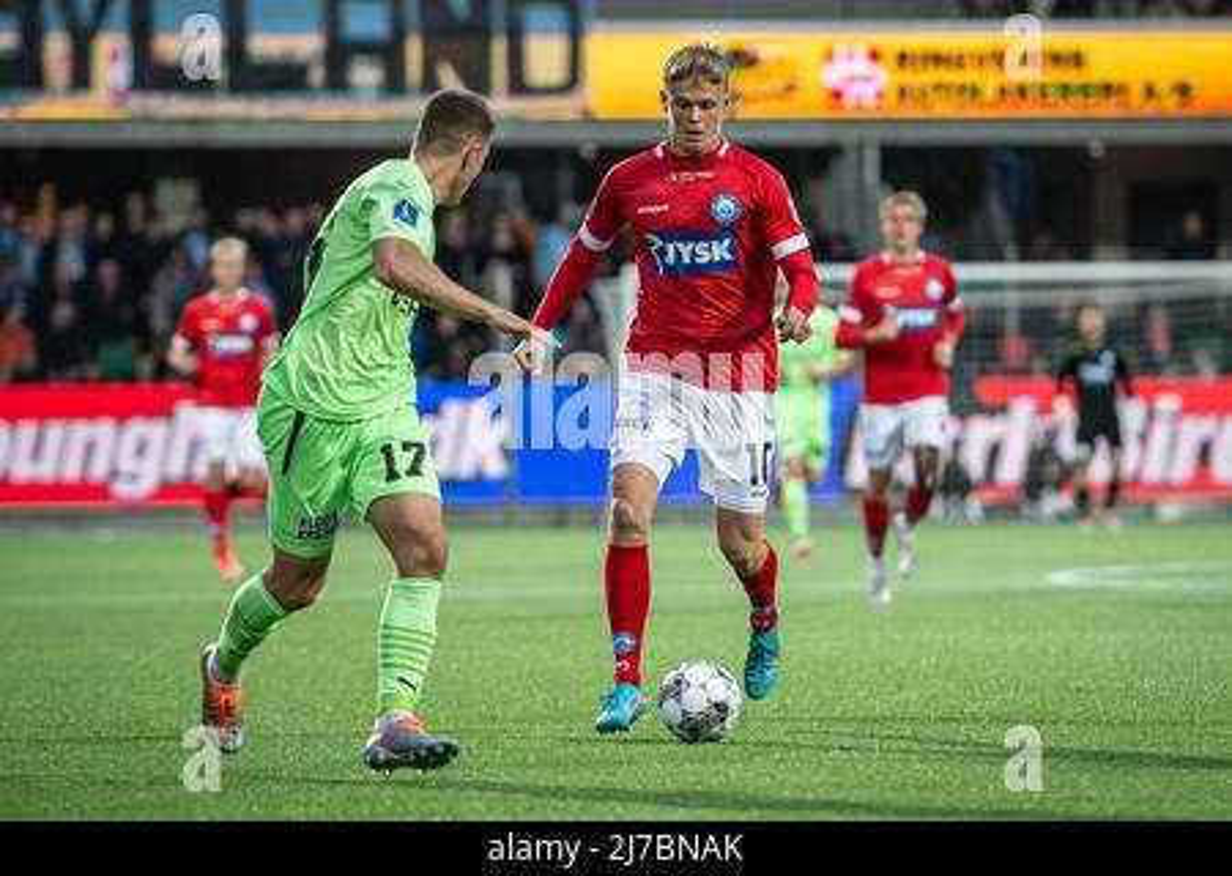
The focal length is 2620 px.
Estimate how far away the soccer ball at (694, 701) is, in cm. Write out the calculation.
Opposite edges: (656, 701), (742, 701)
Physical size ≈ 29.1 cm
Size in the image = 742 - 656 = 86 px
Depth = focal length · physical size / size in the image = 2620 · 29.1 / 86 = 886.5 cm
